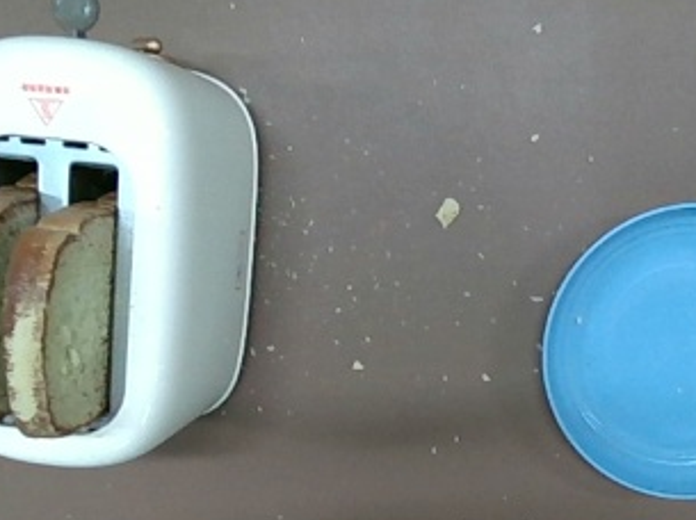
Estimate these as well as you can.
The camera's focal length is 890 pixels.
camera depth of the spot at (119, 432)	47 cm
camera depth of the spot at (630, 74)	57 cm
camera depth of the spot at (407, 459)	61 cm
